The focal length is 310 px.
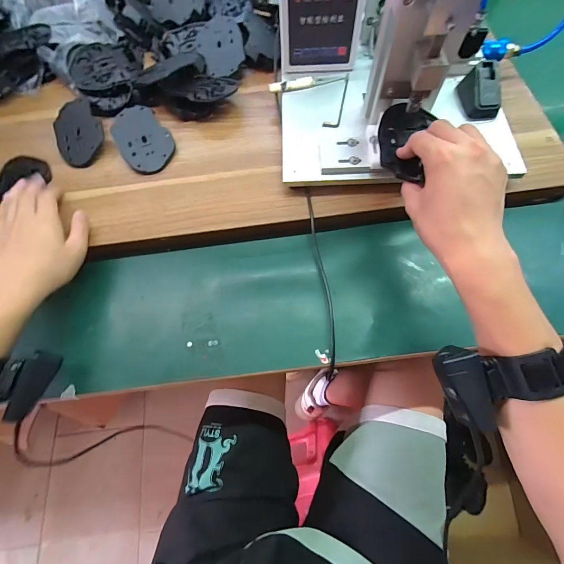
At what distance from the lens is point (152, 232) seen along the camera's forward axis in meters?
0.408

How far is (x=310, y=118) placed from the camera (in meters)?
0.430

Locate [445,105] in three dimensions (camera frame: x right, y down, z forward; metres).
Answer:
(0.232, -0.250, 0.433)

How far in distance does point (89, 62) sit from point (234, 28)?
0.764 feet

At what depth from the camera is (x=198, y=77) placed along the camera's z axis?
482mm

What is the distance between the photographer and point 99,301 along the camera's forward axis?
0.404 metres

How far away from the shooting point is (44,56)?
20.37 inches

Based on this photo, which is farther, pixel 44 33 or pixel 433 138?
pixel 44 33

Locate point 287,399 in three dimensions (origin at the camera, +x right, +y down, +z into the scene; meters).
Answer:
(0.019, 0.392, 1.024)

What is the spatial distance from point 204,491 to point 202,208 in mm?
386

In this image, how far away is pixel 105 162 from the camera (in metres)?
0.446

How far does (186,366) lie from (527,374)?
332 mm

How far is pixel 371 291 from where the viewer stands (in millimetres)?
419

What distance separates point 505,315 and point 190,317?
12.77 inches

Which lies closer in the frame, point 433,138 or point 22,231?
point 433,138

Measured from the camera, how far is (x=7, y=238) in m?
0.354

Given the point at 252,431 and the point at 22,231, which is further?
the point at 252,431

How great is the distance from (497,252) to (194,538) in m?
0.471

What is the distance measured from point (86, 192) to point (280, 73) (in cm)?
33.3

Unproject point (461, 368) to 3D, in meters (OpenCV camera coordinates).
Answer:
(0.149, 0.072, 0.254)

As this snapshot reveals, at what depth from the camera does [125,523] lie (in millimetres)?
939

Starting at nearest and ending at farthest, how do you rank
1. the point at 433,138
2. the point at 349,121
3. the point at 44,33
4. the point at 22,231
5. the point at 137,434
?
the point at 433,138 < the point at 22,231 < the point at 349,121 < the point at 44,33 < the point at 137,434

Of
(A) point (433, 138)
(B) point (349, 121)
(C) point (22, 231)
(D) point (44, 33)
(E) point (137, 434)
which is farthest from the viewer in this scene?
(E) point (137, 434)
